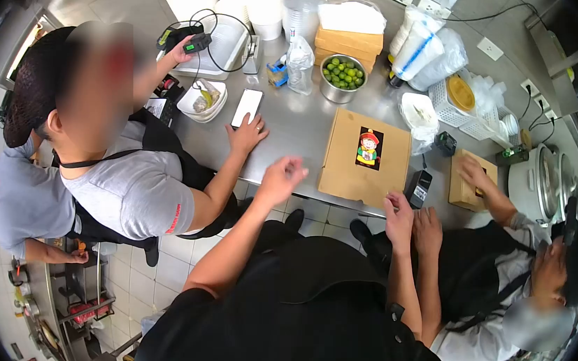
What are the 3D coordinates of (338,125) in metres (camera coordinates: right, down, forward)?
(0.151, -0.165, 0.627)

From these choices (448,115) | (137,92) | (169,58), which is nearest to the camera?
(137,92)

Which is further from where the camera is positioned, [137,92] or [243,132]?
[243,132]

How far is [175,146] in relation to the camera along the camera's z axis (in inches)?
19.71

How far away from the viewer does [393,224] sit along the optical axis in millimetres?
451

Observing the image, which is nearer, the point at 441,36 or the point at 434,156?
the point at 441,36

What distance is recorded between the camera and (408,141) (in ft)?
2.042

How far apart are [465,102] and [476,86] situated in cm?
16.9

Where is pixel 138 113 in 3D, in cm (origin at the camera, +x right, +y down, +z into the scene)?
(-36.4, -16.1, 40.9)

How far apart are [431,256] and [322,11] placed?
0.807 metres

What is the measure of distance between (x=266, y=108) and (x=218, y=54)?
27.3 centimetres

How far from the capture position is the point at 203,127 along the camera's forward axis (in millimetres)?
730

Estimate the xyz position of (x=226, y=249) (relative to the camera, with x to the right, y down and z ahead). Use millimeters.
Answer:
(-125, 138, 403)

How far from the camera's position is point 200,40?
19.97 inches

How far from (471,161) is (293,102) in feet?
2.301

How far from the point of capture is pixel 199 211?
46.7 cm

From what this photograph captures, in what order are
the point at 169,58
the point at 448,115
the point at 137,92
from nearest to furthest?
1. the point at 137,92
2. the point at 169,58
3. the point at 448,115

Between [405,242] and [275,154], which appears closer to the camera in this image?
[405,242]

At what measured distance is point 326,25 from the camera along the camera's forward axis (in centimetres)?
53.6

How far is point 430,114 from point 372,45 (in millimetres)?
354

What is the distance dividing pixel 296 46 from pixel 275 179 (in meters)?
0.425

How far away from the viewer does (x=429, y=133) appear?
0.646 meters

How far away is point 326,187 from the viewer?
608mm
